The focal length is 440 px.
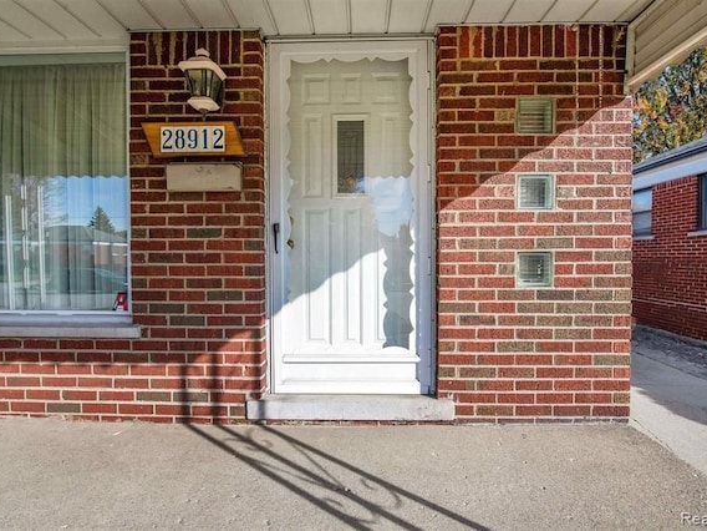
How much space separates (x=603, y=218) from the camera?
316 centimetres

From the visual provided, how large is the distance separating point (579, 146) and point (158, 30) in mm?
3156

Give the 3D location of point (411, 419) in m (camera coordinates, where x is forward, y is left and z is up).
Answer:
(3.23, -0.42, -1.12)

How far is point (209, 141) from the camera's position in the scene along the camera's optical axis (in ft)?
10.2

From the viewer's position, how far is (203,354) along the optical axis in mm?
3275

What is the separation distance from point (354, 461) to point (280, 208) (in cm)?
187

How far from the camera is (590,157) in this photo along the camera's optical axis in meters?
3.16

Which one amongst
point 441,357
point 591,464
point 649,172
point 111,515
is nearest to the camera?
point 111,515

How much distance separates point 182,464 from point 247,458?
387 mm

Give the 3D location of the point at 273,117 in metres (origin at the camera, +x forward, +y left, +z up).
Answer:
(3.41, 0.61, 1.13)

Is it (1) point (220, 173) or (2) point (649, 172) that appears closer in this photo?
(1) point (220, 173)

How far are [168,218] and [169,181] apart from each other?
0.27 m

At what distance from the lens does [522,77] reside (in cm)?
317

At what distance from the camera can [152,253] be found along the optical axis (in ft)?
10.8

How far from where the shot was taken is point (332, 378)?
3.48 meters

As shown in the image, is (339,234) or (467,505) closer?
(467,505)

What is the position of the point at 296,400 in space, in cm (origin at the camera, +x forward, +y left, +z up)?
(330, 42, -100)

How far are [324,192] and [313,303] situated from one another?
2.89 ft

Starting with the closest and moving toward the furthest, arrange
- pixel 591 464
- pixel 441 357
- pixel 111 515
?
pixel 111 515
pixel 591 464
pixel 441 357

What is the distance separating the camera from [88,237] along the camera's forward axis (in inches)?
139

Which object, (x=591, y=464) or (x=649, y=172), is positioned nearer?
(x=591, y=464)

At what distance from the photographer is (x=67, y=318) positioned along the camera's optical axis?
3458 mm

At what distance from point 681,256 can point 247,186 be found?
803 cm
